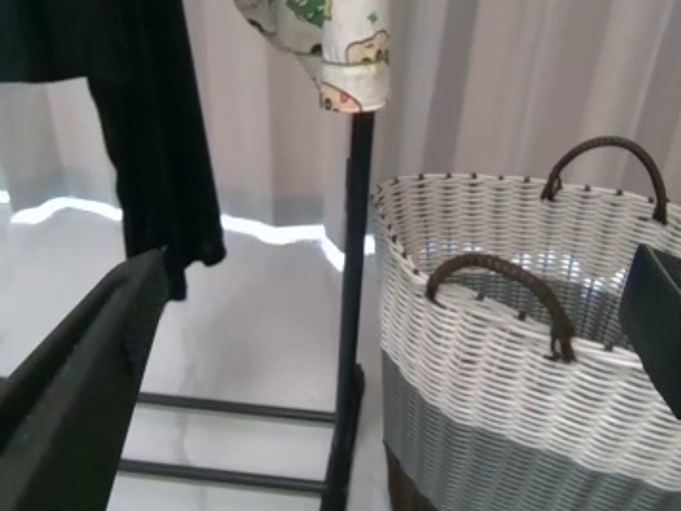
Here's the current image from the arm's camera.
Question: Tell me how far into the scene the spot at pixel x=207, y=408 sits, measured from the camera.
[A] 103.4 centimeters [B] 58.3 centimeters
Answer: [A] 103.4 centimeters

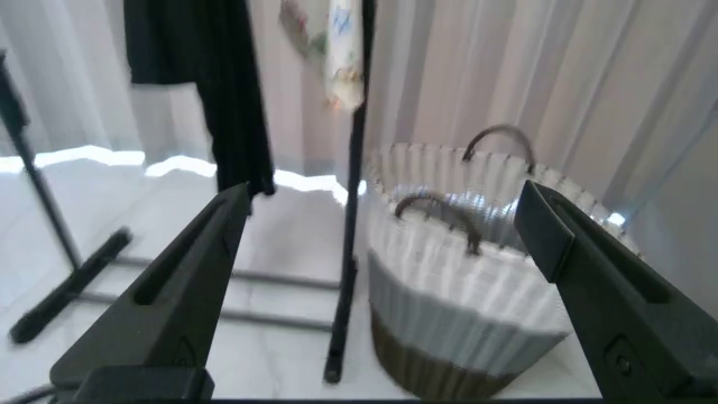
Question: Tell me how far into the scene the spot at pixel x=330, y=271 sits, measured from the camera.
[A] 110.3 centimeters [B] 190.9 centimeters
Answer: [A] 110.3 centimeters

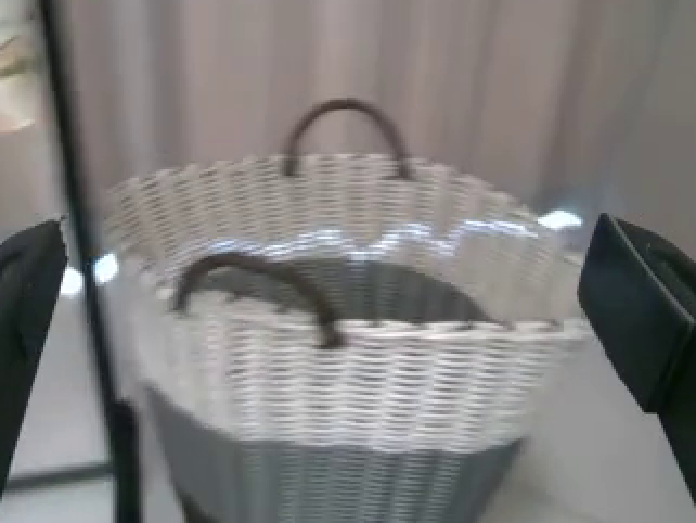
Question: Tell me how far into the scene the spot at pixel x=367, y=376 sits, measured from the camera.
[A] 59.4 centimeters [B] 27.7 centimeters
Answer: [A] 59.4 centimeters

